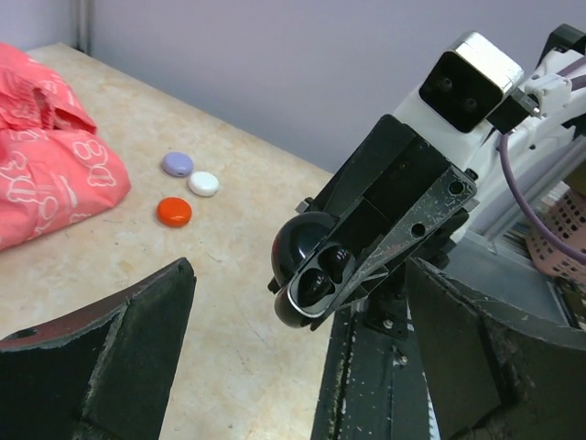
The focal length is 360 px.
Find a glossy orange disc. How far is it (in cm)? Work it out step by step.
Position in the image: (174, 211)
Edges: (157, 212), (191, 212)
Apparent span = 191 - 157 = 34 px
True span ≈ 4.7 cm
Depth = focal length * true span / apparent span = 360 * 4.7 / 34 = 49.8 cm
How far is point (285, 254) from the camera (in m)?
0.150
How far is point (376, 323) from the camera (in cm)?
51.2
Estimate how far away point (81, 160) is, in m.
0.449
